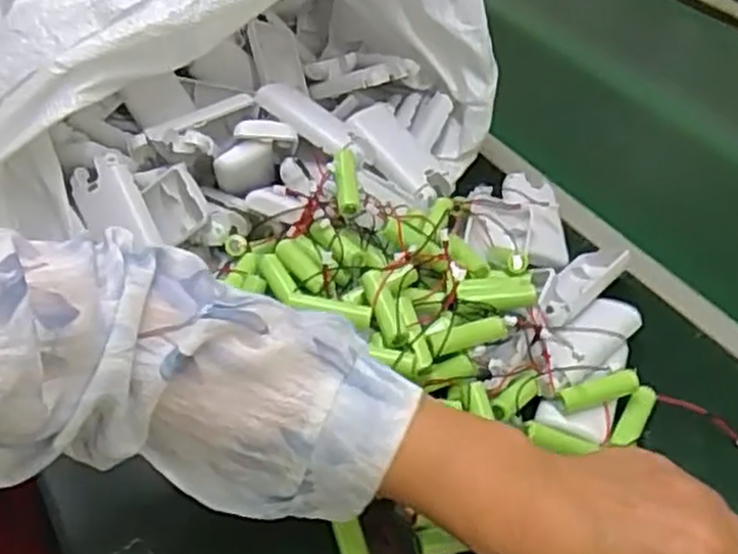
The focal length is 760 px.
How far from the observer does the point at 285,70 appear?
653 millimetres

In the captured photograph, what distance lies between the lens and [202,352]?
329mm

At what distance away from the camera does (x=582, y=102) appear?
0.79m

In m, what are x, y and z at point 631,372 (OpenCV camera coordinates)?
(0.158, 0.057, 0.455)

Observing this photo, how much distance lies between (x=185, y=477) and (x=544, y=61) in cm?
65.3

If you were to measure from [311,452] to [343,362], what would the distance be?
0.04 metres

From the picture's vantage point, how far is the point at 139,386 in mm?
326

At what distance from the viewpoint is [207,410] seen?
1.086 feet

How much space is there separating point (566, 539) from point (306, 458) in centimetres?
11.4

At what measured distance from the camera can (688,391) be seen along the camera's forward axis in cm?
46.9

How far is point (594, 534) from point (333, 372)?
0.424 feet

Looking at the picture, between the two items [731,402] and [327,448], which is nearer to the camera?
[327,448]

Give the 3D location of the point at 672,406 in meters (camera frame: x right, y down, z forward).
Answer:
(0.185, 0.079, 0.460)

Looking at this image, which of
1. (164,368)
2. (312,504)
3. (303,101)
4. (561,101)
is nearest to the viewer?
(164,368)

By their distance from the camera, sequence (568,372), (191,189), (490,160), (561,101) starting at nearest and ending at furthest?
(568,372) → (191,189) → (490,160) → (561,101)

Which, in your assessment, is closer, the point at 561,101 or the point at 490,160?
the point at 490,160

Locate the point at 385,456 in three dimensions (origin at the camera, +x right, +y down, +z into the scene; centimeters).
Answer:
(0.7, 7.7, 32.8)

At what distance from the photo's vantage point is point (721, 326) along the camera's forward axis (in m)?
0.51

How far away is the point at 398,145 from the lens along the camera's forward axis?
23.10 inches

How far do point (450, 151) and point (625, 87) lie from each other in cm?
26.8

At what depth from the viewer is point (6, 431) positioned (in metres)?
0.29

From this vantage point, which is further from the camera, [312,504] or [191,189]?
[191,189]

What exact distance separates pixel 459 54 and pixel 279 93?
0.481 feet
